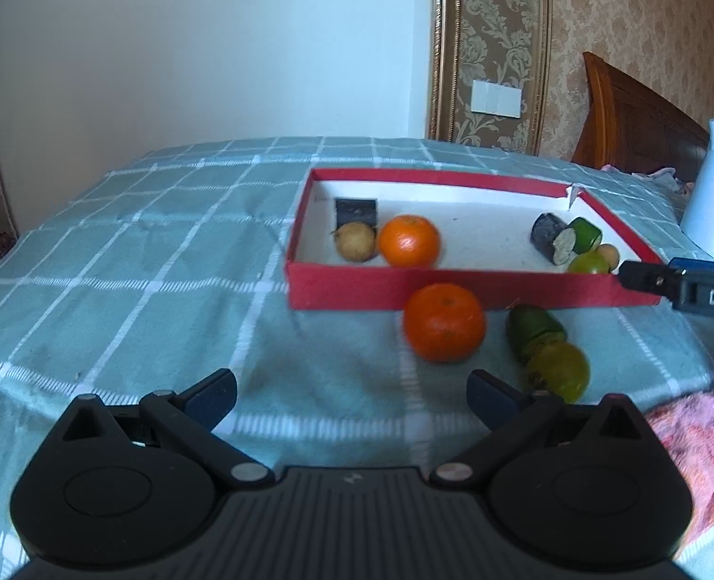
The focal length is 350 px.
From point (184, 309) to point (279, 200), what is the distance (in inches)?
7.12

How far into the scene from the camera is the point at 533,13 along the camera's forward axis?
2.151 ft

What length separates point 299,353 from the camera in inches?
7.16

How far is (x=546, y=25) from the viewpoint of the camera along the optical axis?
68.1 cm

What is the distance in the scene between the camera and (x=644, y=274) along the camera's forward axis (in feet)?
0.503

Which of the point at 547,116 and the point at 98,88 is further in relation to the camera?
the point at 547,116

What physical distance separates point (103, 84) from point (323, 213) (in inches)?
30.10

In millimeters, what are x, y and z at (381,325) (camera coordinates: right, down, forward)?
(14, 21, 202)

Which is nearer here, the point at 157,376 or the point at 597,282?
the point at 157,376

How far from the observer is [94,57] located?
518 mm

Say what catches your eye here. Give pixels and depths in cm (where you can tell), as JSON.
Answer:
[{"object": "brown round fruit", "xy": [356, 242], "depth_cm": 23.8}, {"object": "green round fruit", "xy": [559, 371], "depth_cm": 14.0}, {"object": "pink towel", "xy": [695, 450]}, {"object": "red tray", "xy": [362, 288], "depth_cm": 19.8}, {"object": "white jug", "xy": [711, 201]}]

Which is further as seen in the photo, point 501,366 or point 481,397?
point 501,366

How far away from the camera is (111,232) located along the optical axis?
292mm

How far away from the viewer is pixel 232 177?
0.422 m

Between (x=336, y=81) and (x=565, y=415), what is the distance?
87.4cm

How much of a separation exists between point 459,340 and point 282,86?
0.796 meters

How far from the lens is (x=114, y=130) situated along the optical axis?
0.647m

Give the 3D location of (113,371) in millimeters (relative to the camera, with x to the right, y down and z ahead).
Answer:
(-137, 47, 158)
